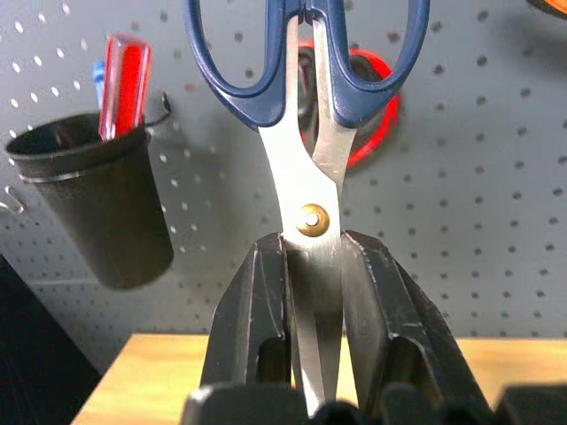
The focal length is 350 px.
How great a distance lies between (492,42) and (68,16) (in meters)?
0.291

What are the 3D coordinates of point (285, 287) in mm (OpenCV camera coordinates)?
(1, 15, 73)

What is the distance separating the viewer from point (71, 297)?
457mm

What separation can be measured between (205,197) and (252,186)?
49mm

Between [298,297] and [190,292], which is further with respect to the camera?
[190,292]

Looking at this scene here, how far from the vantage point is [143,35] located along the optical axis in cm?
24.8

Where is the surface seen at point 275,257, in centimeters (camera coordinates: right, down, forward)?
(-0.2, 1.0, 8.2)

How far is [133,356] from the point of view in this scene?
43.6cm

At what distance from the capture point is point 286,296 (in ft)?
0.235

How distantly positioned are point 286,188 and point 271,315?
42mm

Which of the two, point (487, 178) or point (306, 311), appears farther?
point (487, 178)

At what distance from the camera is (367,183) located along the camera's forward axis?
0.267 metres

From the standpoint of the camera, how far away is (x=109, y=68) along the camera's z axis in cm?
20.4

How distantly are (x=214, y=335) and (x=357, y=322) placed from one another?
3.4cm

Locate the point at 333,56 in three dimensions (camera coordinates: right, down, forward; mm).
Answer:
(14, -45, 98)

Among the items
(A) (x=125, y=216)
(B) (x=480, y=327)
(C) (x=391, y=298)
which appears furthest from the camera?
(B) (x=480, y=327)

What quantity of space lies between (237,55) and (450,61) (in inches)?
5.42

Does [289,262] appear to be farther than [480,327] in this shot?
No

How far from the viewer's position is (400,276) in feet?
0.249

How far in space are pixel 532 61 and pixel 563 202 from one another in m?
0.103

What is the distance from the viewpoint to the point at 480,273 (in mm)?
288

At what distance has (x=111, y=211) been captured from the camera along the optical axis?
8.57 inches

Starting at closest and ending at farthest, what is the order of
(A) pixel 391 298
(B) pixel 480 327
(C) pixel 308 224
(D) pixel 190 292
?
(A) pixel 391 298
(C) pixel 308 224
(B) pixel 480 327
(D) pixel 190 292
